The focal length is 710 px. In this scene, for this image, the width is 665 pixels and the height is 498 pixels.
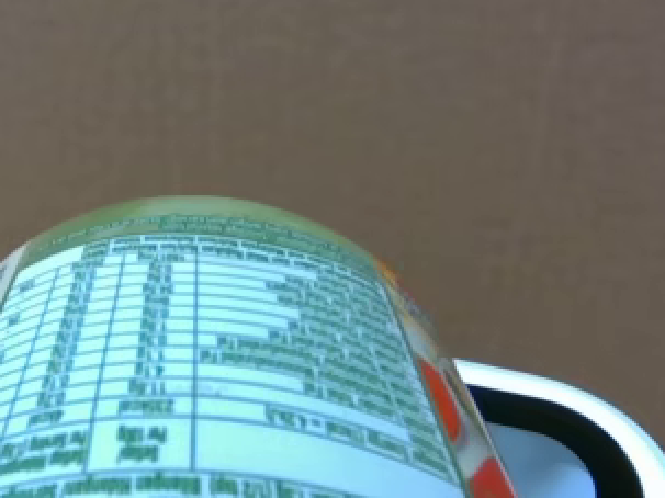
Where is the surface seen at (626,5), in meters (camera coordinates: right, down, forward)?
(0.060, -0.051, 0.167)

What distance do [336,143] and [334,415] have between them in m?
0.13

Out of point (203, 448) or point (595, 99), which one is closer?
point (203, 448)

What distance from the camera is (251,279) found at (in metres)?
0.08

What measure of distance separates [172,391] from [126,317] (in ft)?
0.04

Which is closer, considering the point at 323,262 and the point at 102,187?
the point at 323,262

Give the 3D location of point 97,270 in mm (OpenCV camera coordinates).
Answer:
(-26, 2, 75)

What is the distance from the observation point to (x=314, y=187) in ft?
0.64

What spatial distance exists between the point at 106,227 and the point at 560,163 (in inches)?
5.12

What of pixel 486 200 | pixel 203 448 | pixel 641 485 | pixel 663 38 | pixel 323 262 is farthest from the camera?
pixel 486 200

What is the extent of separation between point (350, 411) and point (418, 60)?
0.13 m

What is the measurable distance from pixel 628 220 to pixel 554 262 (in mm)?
19

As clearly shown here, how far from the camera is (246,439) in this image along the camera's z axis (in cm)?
5.7

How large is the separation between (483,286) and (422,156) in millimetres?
40

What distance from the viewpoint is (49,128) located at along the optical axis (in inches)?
7.85

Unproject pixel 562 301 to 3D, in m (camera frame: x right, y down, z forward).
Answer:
(0.058, 0.014, 0.200)

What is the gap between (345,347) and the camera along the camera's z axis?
7.3 centimetres

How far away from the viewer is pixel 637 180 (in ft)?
0.60

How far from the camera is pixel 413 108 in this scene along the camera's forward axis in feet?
0.60

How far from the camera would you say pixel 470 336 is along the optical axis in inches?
8.21

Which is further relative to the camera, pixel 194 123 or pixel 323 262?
pixel 194 123

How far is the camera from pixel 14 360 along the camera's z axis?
0.07 metres

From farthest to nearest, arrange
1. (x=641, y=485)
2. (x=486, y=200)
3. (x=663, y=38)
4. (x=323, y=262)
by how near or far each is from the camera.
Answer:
(x=486, y=200)
(x=663, y=38)
(x=641, y=485)
(x=323, y=262)
